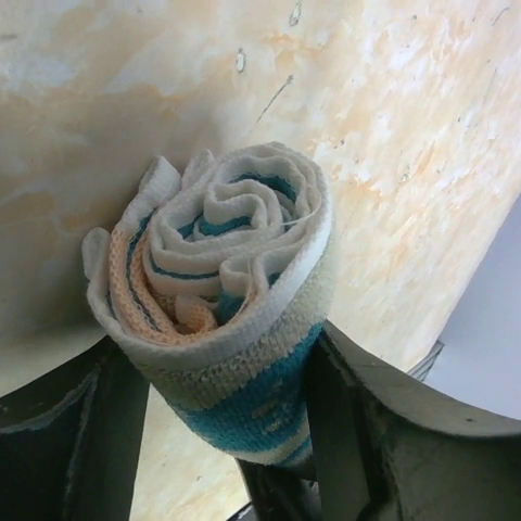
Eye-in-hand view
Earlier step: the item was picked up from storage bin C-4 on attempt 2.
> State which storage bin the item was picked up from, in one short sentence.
The item was picked up from storage bin C-4.
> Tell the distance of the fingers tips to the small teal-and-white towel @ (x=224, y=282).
The distance separating the small teal-and-white towel @ (x=224, y=282) from the fingertips is 5.0 centimeters.
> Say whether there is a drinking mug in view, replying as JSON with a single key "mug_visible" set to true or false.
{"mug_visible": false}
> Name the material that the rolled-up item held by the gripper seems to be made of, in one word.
Fabric
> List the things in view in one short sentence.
A rolled striped towel, dark gripper fingers and a mottled cream-and-orange surface are in view.
